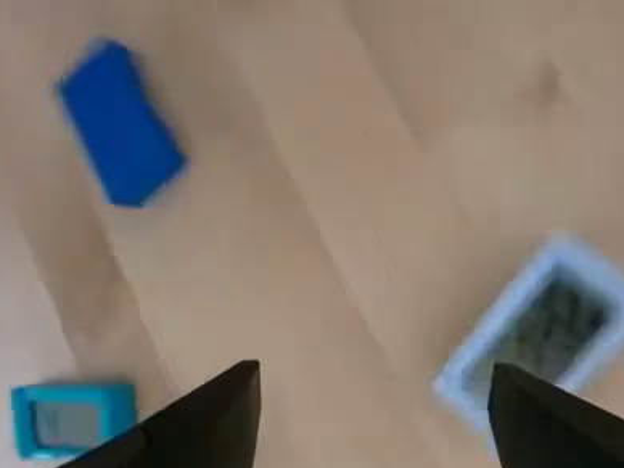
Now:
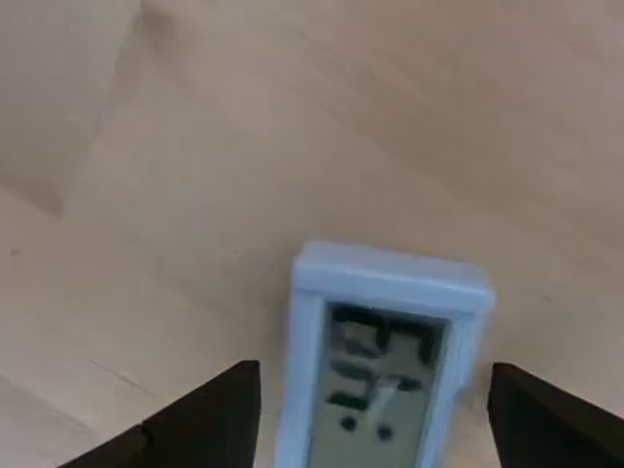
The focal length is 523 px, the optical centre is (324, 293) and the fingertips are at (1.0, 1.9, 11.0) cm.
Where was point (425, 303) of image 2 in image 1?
[621, 292]
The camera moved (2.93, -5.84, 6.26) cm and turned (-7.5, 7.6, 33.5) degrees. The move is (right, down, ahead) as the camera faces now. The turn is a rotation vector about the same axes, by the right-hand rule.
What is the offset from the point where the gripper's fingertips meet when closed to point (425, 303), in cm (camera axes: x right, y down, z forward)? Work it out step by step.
Same point in image 1: (621, 292)
Lens distortion: small
With the camera's turn undone = (621, 292) rotated by (7.5, -7.6, -33.5) degrees = (479, 89)
Shift in y = 89 - 303 = -214 px
Pixels from centre = 89 - 293 = -204 px
Depth = (focal length × move down - pixels from centre × move ahead) / shift = (523 × (-5.84) - (-204) × 6.26) / (-214) = (-3054.32 - (-1277.04)) / (-214) = -1777.28 / (-214) = 8.3 cm
Right of the camera = (x - centre x) × depth / focal length = (425 - 324) × 8.3 / 523 = 1.6 cm
Down from the camera = (y - centre y) × depth / focal length = (303 - 293) × 8.3 / 523 = 0.2 cm
From the fingertips = (right, down, depth) - fingertips = (1.6, 0.2, 8.3) - (1.0, 1.9, 11.0) = (0.6, -1.7, -2.7) cm
Between the fingers? no
